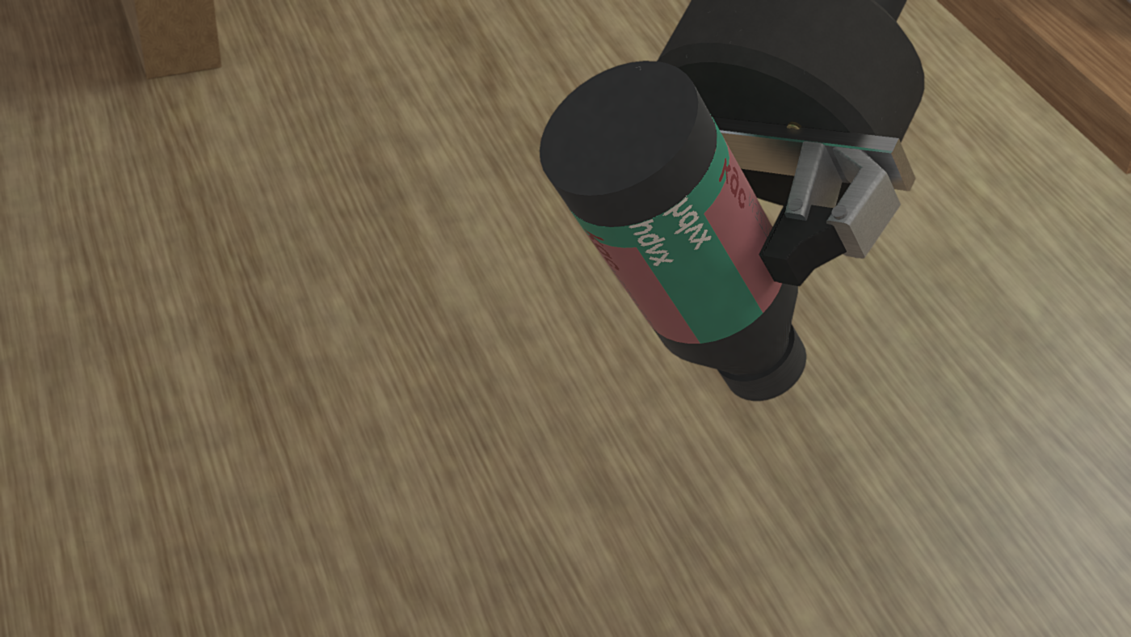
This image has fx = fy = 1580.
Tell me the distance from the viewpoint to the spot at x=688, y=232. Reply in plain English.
That's 0.46 metres.

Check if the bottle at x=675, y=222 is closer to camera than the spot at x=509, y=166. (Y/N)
Y

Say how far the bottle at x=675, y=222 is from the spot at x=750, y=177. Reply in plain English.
About 0.10 metres, straight-line.

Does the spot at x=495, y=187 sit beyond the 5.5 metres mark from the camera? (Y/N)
N

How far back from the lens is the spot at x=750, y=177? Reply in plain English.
About 0.55 metres from the camera.

